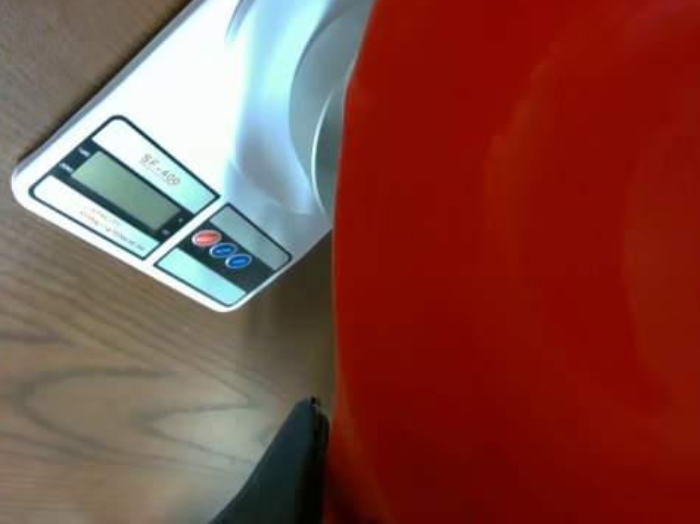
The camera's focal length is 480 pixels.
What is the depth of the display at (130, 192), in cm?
23.1
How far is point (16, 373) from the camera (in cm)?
27.5
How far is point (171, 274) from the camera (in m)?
0.275
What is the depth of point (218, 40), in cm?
20.2
